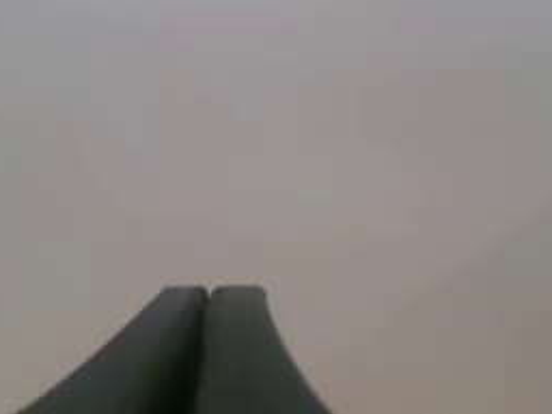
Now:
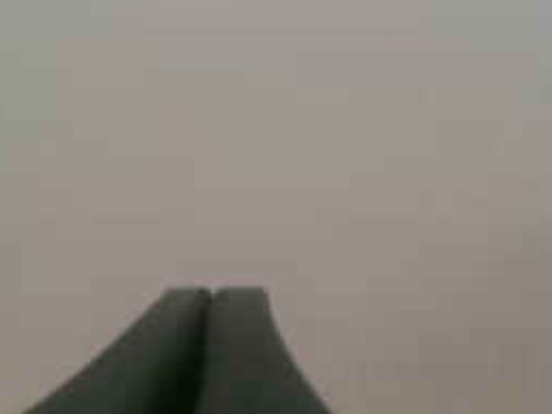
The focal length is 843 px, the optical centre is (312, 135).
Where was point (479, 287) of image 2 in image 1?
[498, 248]
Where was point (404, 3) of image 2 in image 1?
[433, 13]
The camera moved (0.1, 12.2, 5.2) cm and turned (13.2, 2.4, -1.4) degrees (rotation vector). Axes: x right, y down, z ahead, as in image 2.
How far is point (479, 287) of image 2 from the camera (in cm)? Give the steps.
Same point in image 1: (498, 248)
Lens distortion: small
Corrected for the turn = (498, 248) rotated by (-13.2, -2.4, 1.4) degrees = (466, 458)
Disparity in y = 458 - 287 = 171 px
Pixels from centre = 458 - 135 = 323 px
Depth = (focal length * move down - pixels from centre * move ahead) / disparity = (843 * 12.2 - 323 * 5.2) / 171 = (10284.6 - 1679.6) / 171 = 8605 / 171 = 50.3 cm
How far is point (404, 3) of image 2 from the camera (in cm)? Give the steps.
Same point in image 1: (433, 13)
Lens distortion: small
Corrected for the turn = (433, 13) rotated by (-13.2, -2.4, 1.4) degrees = (397, 211)
Disparity in y = 211 - 3 = 208 px
Pixels from centre = 211 - 135 = 76 px
Depth = (focal length * move down - pixels from centre * move ahead) / disparity = (843 * 12.2 - 76 * 5.2) / 208 = (10284.6 - 395.2) / 208 = 9889.4 / 208 = 47.5 cm
